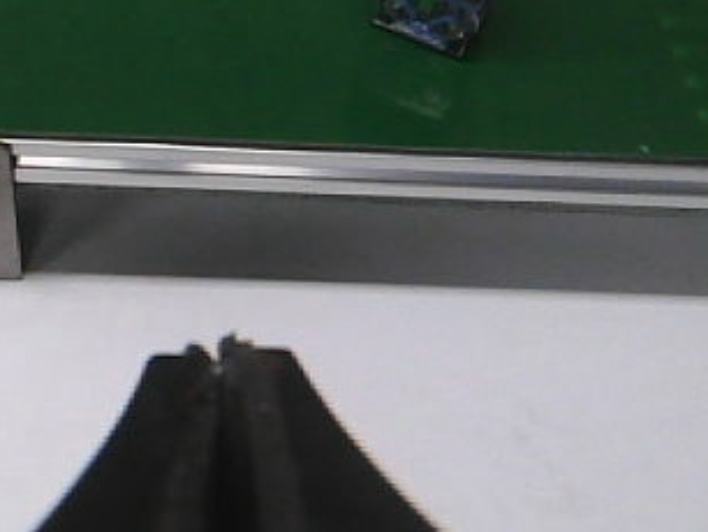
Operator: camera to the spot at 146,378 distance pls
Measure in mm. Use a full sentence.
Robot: Seen from the camera, the spot at 146,378 lies at a depth of 114mm.
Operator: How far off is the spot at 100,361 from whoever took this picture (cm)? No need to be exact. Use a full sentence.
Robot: The z-distance from the camera to the spot at 100,361 is 37cm.
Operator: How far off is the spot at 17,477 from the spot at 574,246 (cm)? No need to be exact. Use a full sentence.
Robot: The vector from the spot at 574,246 to the spot at 17,477 has a length of 21cm.
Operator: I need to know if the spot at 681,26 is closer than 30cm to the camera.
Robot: no
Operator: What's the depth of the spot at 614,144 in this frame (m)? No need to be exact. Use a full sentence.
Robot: The estimated depth of the spot at 614,144 from the camera is 0.36m.
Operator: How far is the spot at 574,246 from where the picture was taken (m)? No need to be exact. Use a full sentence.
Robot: The spot at 574,246 sits 0.43m from the camera.
